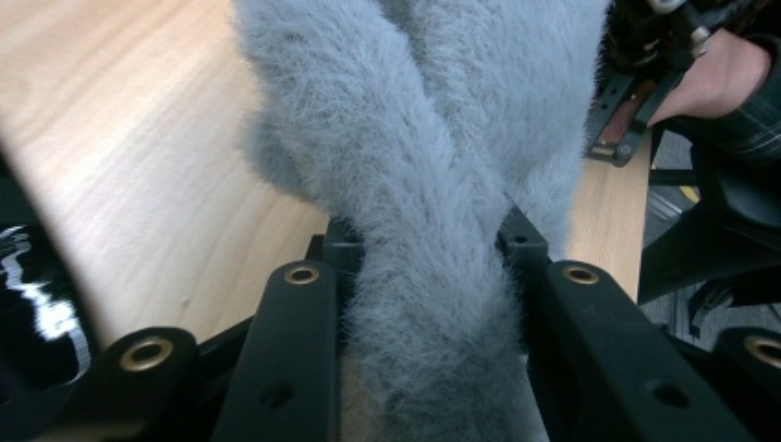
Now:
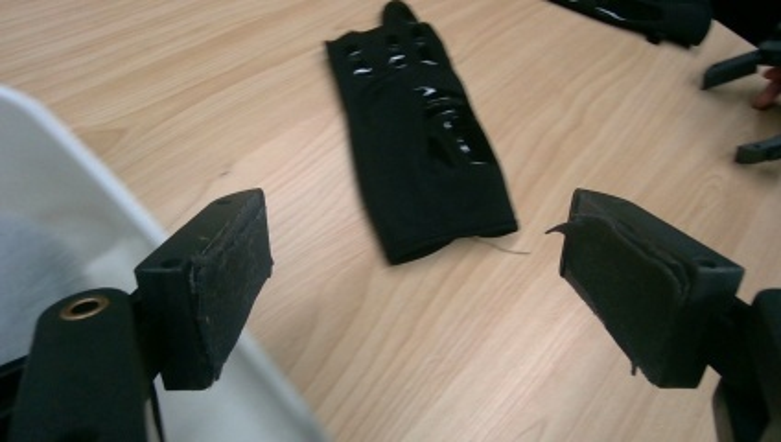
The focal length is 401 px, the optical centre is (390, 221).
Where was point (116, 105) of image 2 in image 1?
out of view
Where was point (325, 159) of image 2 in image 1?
out of view
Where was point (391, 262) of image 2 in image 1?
out of view
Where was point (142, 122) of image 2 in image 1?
out of view
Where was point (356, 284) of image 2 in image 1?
out of view
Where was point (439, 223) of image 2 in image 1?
out of view
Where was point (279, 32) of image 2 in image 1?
out of view
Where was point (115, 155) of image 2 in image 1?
out of view
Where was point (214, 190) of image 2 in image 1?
out of view
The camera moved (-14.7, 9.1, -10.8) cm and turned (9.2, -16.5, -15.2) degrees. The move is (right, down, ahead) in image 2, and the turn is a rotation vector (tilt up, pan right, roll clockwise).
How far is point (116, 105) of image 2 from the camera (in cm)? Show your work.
In image 1: out of view, so can't triangulate
Depth by eye ≈ 25.4 cm
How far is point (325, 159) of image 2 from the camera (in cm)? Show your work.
In image 1: out of view, so can't triangulate
Depth by eye ≈ 26.4 cm
